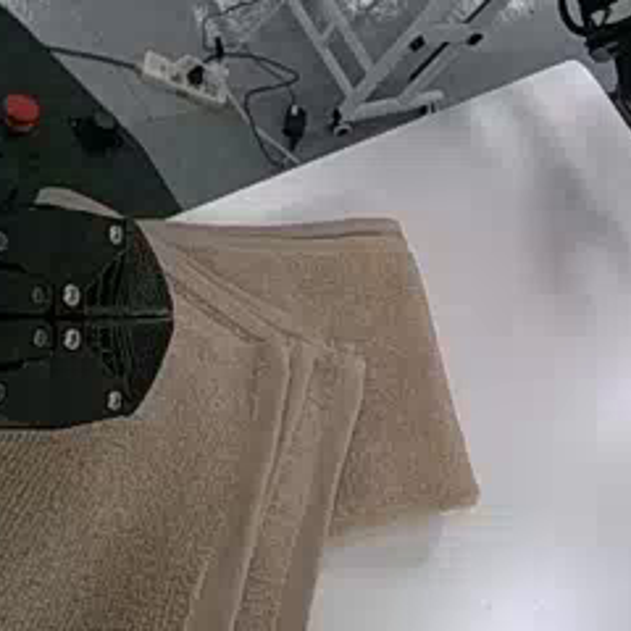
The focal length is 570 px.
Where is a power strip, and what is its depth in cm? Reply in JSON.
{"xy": [164, 72], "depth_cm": 133.0}
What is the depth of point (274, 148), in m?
1.486
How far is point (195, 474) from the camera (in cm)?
25.8
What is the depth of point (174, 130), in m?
1.331
